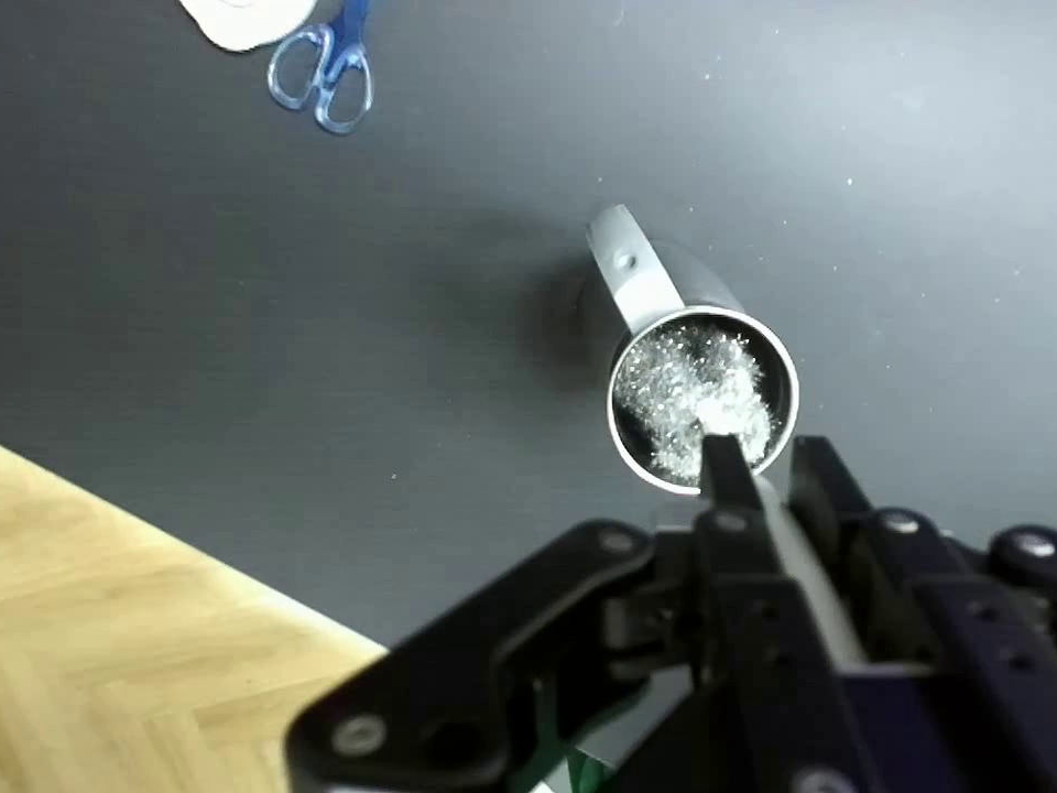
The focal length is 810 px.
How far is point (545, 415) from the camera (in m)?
0.594
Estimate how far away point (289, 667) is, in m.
1.505
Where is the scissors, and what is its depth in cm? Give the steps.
Pixel: (335, 36)
Edge pixels: (269, 67), (369, 67)
Span in the image = 369 - 269 = 100 px
Physical span ≈ 6.2 cm
Distance = focal length * physical span / span in the image = 810 * 6.2 / 100 = 50.2 cm
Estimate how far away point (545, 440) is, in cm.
60.0
